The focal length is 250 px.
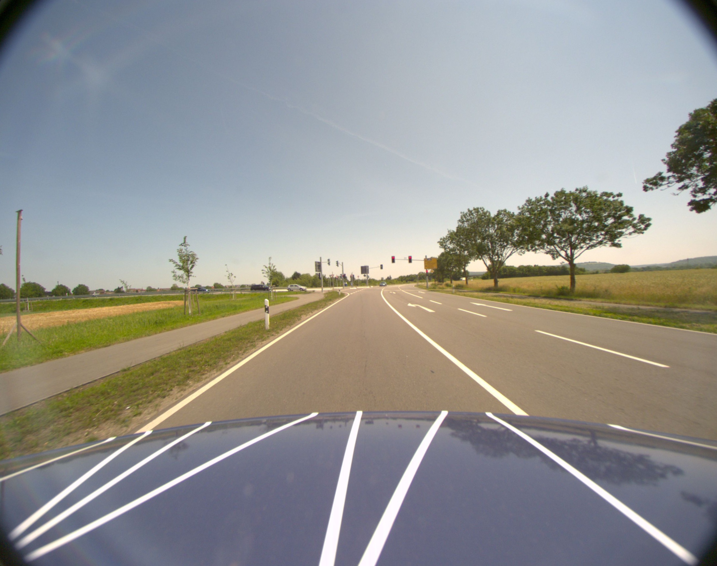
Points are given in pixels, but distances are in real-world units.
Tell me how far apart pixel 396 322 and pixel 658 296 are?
1706cm

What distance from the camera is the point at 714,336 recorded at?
6.61 metres

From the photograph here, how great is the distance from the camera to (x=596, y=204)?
19.6 m

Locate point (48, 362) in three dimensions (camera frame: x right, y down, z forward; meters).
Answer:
(-8.44, 2.08, 6.81)

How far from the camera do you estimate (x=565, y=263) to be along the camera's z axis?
2250 cm

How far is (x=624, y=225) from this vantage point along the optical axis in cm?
1946

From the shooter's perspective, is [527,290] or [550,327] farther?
[527,290]

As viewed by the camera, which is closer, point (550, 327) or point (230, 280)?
point (550, 327)

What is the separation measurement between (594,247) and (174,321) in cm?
2827

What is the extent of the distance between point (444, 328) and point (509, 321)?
9.72ft

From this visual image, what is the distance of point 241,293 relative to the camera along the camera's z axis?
4820cm

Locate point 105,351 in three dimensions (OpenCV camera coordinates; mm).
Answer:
(-8039, 2088, 7964)

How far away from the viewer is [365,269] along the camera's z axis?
71631 mm

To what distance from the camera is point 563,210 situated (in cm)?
2106

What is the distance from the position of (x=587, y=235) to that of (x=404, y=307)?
1561 centimetres

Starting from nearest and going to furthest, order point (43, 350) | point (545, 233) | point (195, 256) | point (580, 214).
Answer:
point (43, 350) → point (195, 256) → point (580, 214) → point (545, 233)

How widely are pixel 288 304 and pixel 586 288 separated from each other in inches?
1111

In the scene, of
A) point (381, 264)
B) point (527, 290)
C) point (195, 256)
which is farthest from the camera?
point (381, 264)

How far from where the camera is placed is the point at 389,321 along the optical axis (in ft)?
34.2

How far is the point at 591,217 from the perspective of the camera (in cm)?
1921

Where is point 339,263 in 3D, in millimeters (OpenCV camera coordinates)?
(-4291, -4786, 53773)

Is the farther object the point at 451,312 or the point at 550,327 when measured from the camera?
the point at 451,312

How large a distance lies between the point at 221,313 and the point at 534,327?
56.8ft
